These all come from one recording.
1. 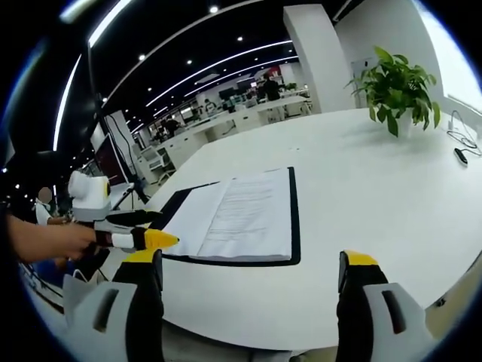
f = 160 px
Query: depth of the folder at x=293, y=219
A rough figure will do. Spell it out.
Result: one foot
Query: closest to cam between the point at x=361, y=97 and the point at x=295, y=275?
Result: the point at x=295, y=275
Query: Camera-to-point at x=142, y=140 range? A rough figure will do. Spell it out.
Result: sixteen feet
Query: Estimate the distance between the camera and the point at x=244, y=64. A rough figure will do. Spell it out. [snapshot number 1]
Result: seventeen feet
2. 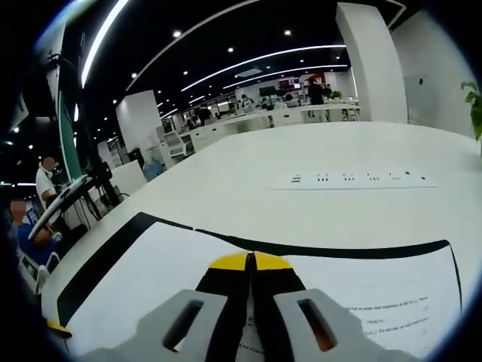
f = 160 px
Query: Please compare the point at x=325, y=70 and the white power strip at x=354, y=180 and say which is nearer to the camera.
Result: the white power strip at x=354, y=180
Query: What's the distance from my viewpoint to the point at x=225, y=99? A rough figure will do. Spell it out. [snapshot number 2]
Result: sixteen feet
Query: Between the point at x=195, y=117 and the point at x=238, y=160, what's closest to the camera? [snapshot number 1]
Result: the point at x=238, y=160
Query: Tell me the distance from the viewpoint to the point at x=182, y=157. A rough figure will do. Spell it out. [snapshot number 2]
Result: ten feet
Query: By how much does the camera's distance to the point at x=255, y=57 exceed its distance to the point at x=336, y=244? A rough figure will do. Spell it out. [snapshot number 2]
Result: twelve feet
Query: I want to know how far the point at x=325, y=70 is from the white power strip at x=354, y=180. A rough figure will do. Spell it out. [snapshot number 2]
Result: twenty-two feet
